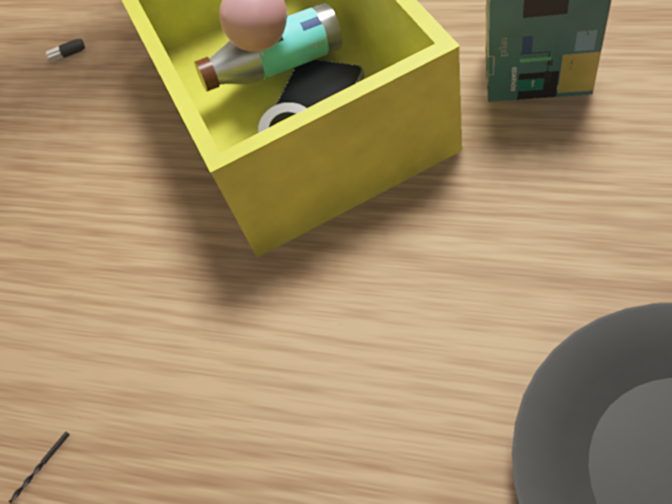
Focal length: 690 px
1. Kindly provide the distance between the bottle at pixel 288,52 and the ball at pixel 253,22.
66 millimetres
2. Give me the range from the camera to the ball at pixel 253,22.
575 millimetres
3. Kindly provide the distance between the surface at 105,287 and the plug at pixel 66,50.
314 millimetres
